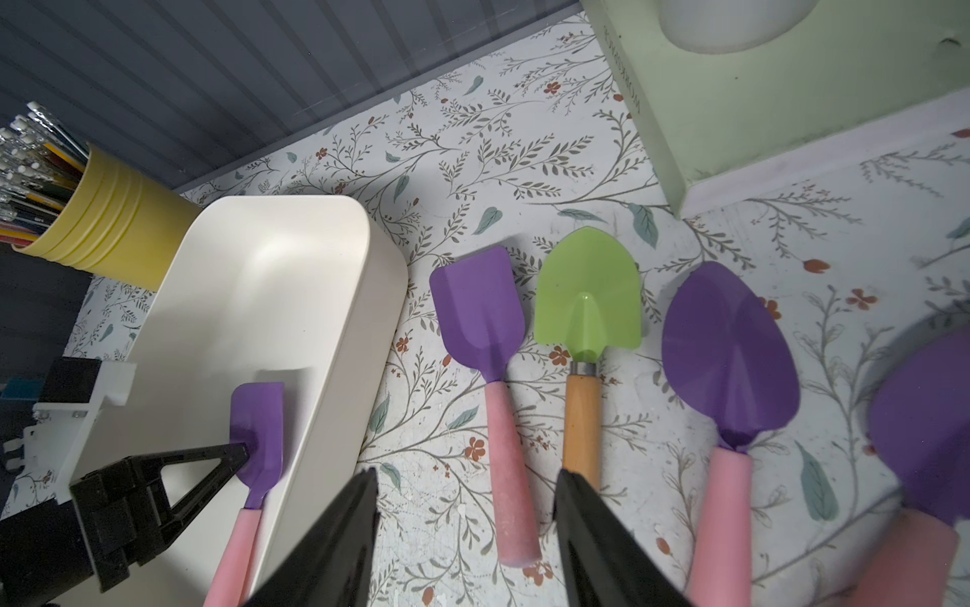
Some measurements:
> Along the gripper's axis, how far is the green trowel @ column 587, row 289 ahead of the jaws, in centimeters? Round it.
About 16 centimeters
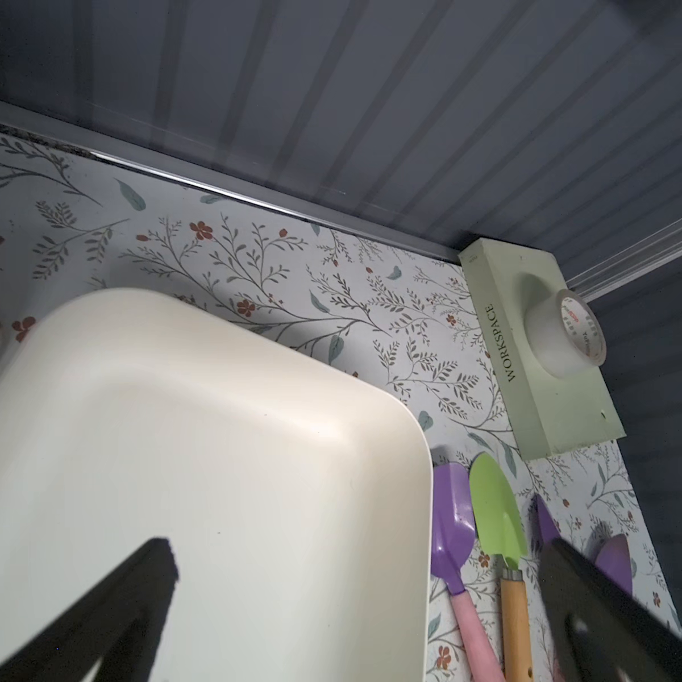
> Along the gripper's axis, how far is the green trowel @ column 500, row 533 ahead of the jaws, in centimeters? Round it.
About 20 centimeters
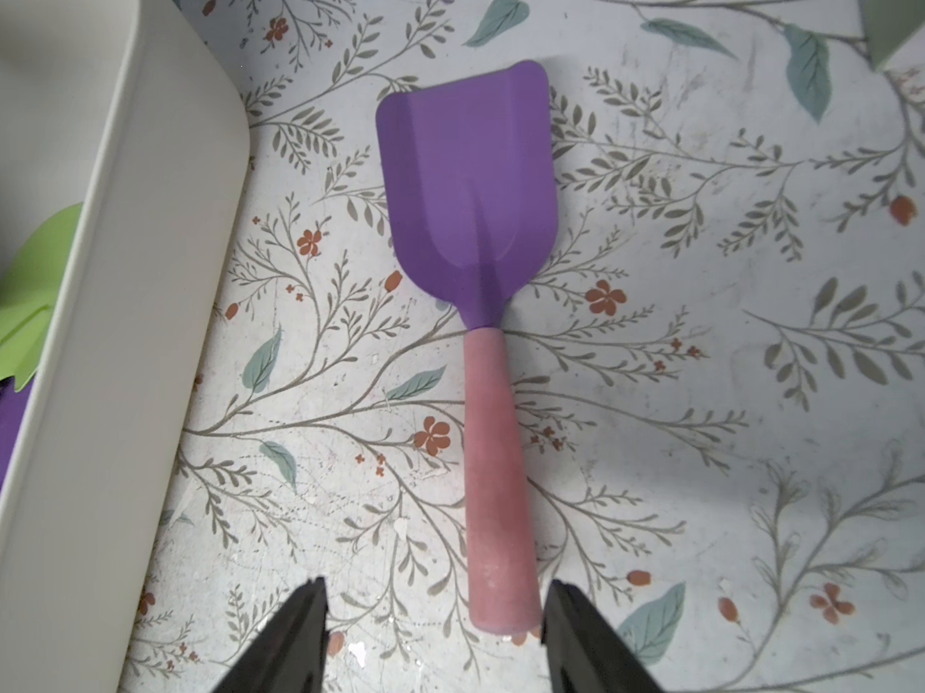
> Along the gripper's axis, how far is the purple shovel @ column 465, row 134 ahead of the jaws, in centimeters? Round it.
About 14 centimeters
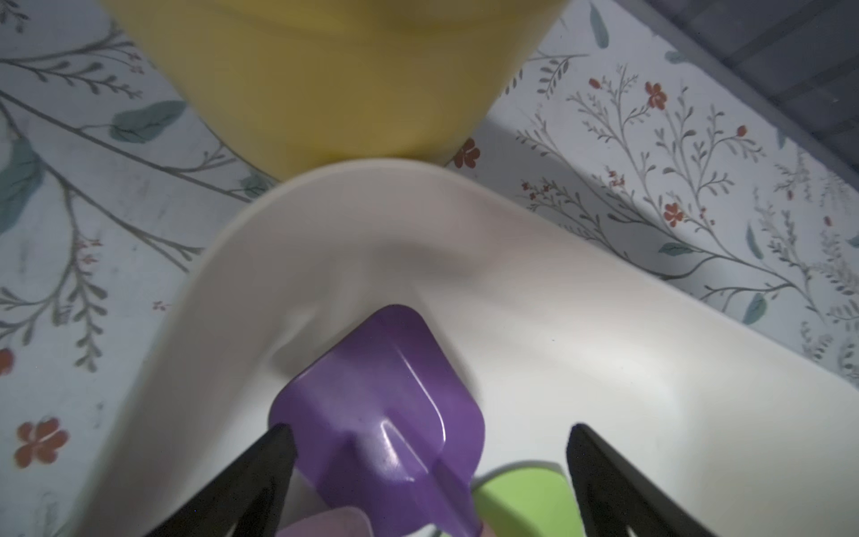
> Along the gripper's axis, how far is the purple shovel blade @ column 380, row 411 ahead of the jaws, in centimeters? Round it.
About 3 centimeters
